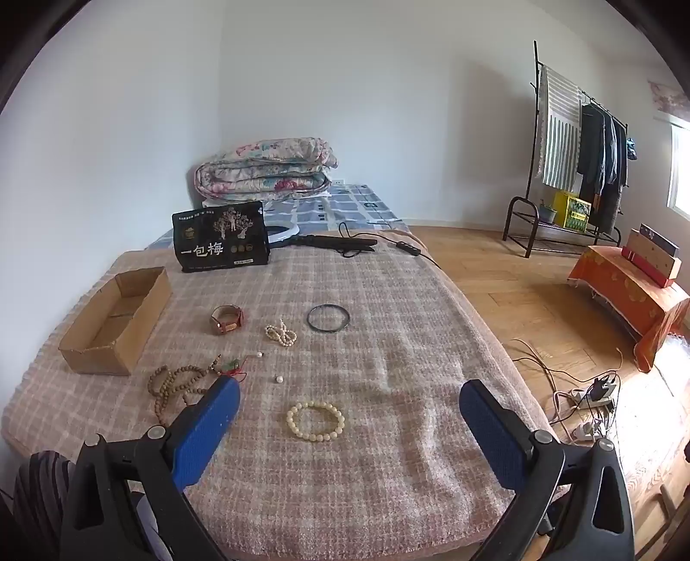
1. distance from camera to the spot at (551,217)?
58.2 inches
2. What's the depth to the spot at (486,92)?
52.1 inches
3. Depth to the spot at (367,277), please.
21.5 inches
